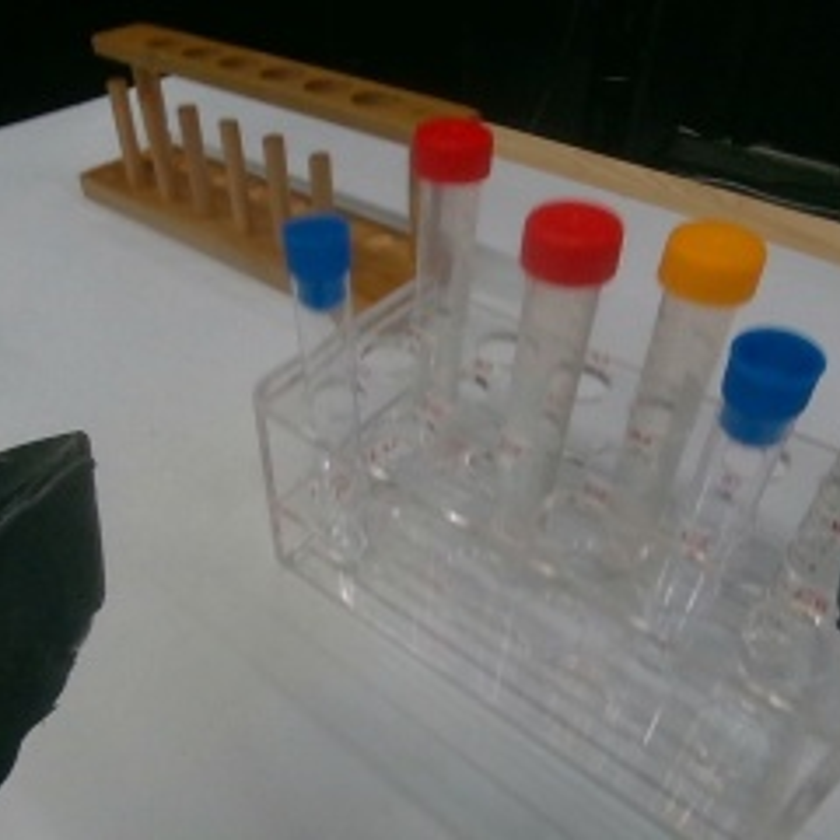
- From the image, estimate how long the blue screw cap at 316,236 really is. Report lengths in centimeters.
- About 2 centimetres, I think.
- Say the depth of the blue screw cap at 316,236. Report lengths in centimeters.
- The depth is 17 centimetres.
